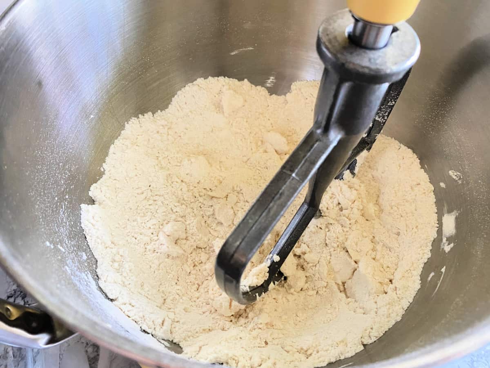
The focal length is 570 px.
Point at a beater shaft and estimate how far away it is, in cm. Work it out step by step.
Location: (325, 140)
Opposite edges: (232, 297), (391, 27)
Apparent span = sqrt((391 - 232)^2 + (297 - 27)^2) = 313 px
Actual span: about 13.0 cm
Depth = focal length * actual span / apparent span = 570 * 13.0 / 313 = 23.7 cm
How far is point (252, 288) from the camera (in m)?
0.310
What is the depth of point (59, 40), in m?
0.322
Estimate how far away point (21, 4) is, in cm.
29.3
